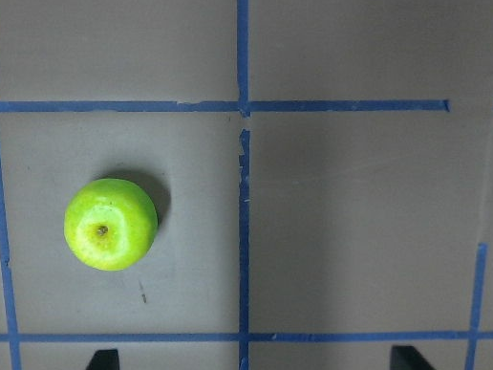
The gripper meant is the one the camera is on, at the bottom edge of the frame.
How far must I push the gripper forward so the fingertips line up with the lime-green apple at (110,217) in cm? -> 21.7
As seen by the hand camera, should the hand move up or down to line up on the lime-green apple at (110,217)? -> up
Is the lime-green apple at (110,217) left or right of the gripper, and by how much in cm? Count right as positive. -> -10.5
